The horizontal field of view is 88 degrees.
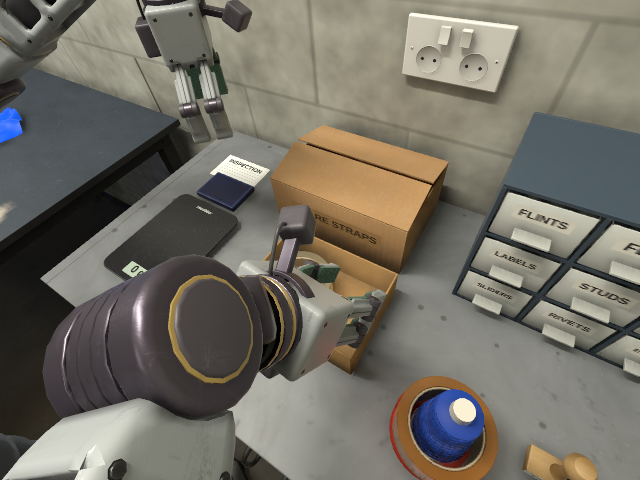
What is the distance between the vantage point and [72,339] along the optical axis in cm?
14.1

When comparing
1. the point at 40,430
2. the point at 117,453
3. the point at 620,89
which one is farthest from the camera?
the point at 40,430

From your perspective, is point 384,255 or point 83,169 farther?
point 83,169

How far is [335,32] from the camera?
0.559 meters

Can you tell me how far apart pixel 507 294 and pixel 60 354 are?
51.5 cm

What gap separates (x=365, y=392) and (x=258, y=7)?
67.6 centimetres

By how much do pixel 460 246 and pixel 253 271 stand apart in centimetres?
47.9

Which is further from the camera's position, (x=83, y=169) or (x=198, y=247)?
(x=83, y=169)

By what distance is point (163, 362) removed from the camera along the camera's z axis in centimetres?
12.2

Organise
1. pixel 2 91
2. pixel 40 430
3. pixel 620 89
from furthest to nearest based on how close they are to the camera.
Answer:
1. pixel 40 430
2. pixel 2 91
3. pixel 620 89

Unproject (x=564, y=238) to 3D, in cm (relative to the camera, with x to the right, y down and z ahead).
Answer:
(27.3, -0.2, 37.1)

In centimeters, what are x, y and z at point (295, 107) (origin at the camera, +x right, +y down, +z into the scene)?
(-5.4, -29.0, 72.7)

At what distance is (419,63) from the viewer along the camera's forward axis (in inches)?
20.09

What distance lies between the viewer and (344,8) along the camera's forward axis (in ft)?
1.717

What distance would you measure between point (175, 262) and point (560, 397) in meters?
0.532

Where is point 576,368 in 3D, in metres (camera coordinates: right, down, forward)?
(0.362, 0.181, 0.469)

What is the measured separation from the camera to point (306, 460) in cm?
42.5

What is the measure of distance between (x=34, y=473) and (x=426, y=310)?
1.665 ft

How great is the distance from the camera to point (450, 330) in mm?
516

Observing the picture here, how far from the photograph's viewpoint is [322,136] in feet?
2.079

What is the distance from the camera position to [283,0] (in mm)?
569

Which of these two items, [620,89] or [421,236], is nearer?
[620,89]

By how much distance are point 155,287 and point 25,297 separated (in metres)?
2.092
